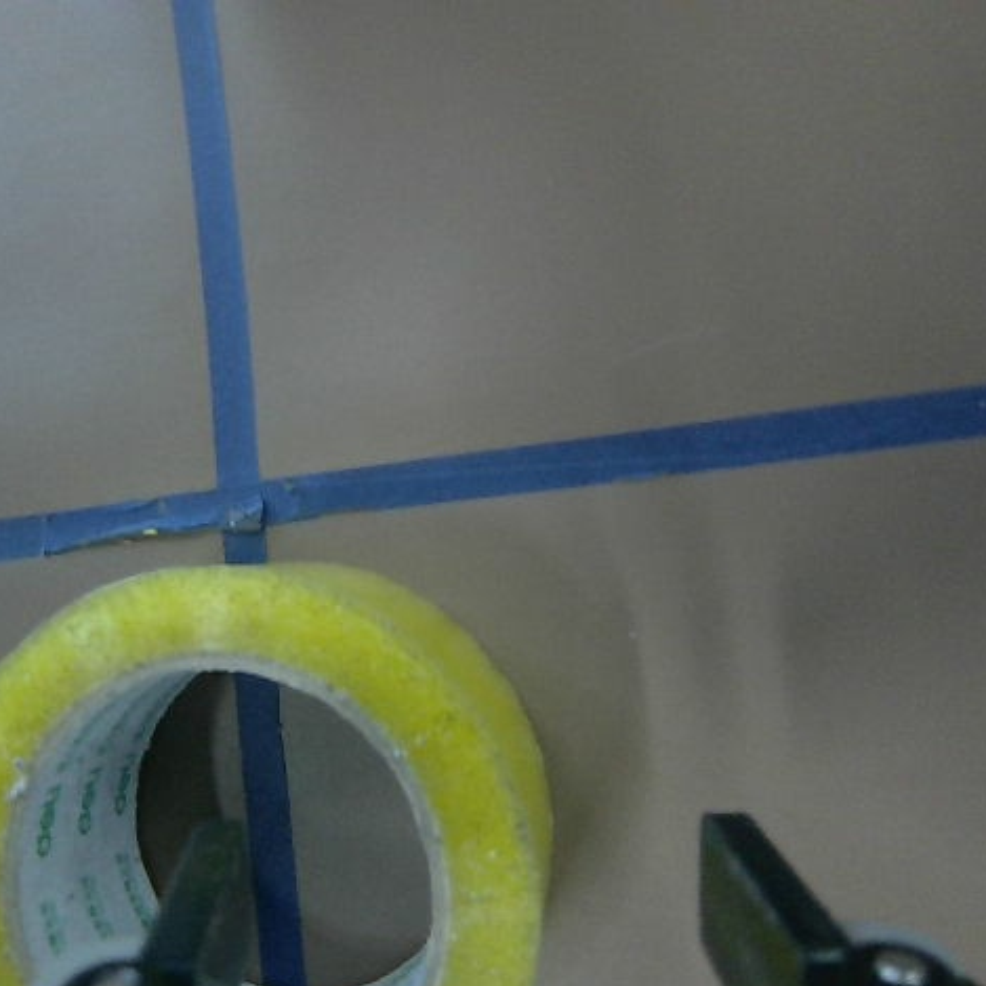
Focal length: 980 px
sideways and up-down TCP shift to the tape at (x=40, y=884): left by 8 cm, down by 1 cm
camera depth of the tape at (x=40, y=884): 18 cm
